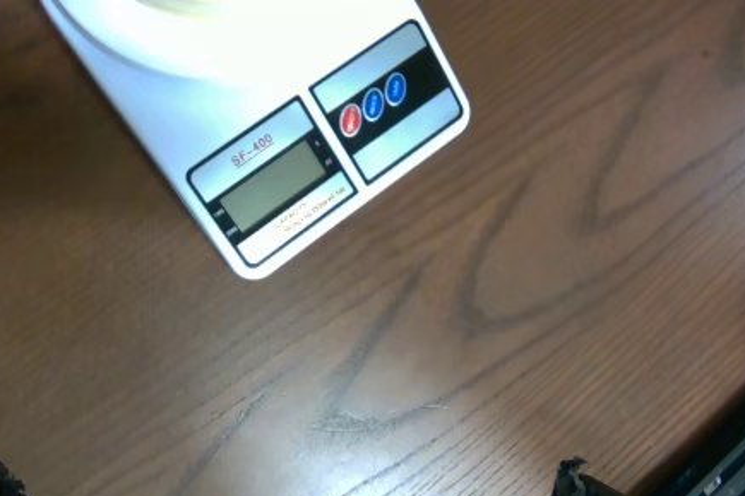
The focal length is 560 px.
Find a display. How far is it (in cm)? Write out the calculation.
Pixel: (264, 190)
Opposite edges: (230, 216), (315, 156)
Apparent size = sqrt((315 - 230)^2 + (216 - 156)^2) = 104 px
True size: about 5.1 cm
Distance = focal length * true size / apparent size = 560 * 5.1 / 104 = 27.5 cm
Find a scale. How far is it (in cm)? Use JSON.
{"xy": [288, 103], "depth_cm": 26.4}
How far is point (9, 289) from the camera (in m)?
0.262
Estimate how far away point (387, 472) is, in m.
0.306
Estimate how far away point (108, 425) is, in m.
0.274
